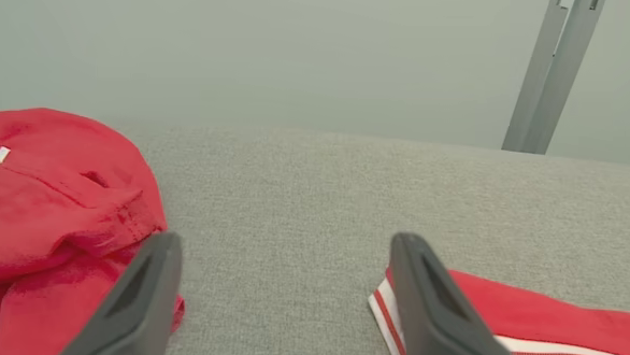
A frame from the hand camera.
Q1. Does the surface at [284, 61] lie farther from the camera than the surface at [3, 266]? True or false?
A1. True

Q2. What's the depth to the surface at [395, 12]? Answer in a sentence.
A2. The camera is 76.6 cm from the surface at [395, 12].

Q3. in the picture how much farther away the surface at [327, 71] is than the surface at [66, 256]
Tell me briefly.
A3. 55.6 cm.

